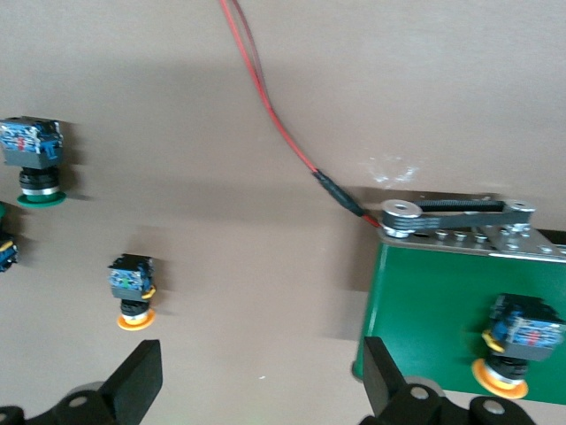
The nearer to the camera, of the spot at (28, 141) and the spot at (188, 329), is the spot at (28, 141).
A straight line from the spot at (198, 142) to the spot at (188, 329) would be 9 inches long.
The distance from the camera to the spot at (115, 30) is 11 inches.
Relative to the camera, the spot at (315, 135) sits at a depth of 12 inches.
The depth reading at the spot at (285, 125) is 11 inches.
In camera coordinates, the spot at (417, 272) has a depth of 10 inches.
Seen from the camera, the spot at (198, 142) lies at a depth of 12 inches.
